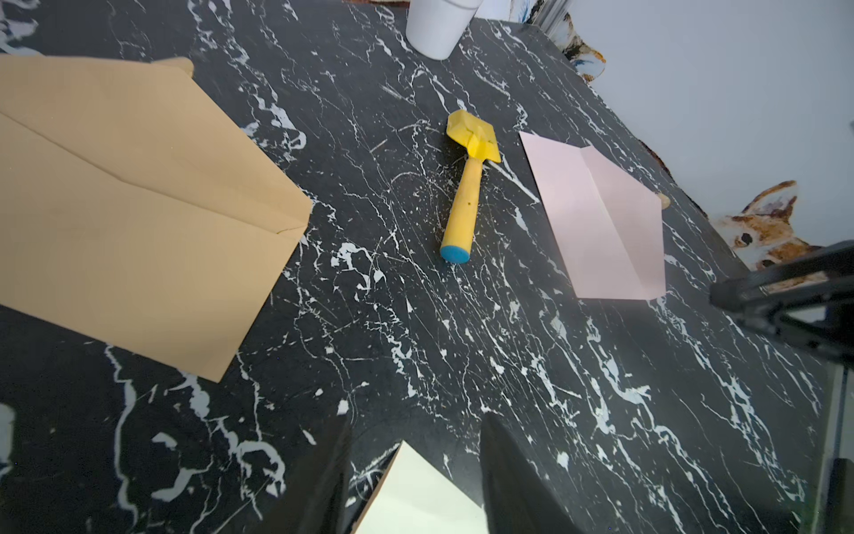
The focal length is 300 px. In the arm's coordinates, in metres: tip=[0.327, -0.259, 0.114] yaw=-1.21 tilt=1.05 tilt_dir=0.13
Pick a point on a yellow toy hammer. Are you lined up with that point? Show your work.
Yellow toy hammer: pixel (473, 132)
Spot straight below the gripper: (355, 439)
Error right in the image ≈ 0.087 m
Error up in the image ≈ 0.255 m
Image right, in the arm's axes = (cos(yaw), sin(yaw)) = (cos(-1.21), sin(-1.21)) = (0.353, -0.936)
Image up, in the arm's axes = (-sin(yaw), cos(yaw)) = (0.936, 0.353)
Move = error right * image right + error up * image up = 0.087 * (0.353, -0.936) + 0.255 * (0.936, 0.353) = (0.269, 0.009) m
New position = tip + move = (0.327, -0.259) + (0.269, 0.009) = (0.596, -0.250) m
Length of the move = sqrt(0.269^2 + 0.009^2) = 0.269 m
Lined up (within 0.02 m)? 0.269 >= 0.02, so no
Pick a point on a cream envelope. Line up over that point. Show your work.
Cream envelope: pixel (603, 212)
Spot straight below the gripper: (355, 439)
Error right in the image ≈ 0.288 m
Error up in the image ≈ 0.236 m
Image right, in the arm's axes = (cos(yaw), sin(yaw)) = (cos(-1.21), sin(-1.21)) = (0.353, -0.936)
Image up, in the arm's axes = (-sin(yaw), cos(yaw)) = (0.936, 0.353)
Move = error right * image right + error up * image up = 0.288 * (0.353, -0.936) + 0.236 * (0.936, 0.353) = (0.323, -0.186) m
New position = tip + move = (0.327, -0.259) + (0.323, -0.186) = (0.650, -0.445) m
Length of the move = sqrt(0.323^2 + (-0.186)^2) = 0.373 m
Lined up before the move (within 0.02 m)? 0.373 >= 0.02, so no
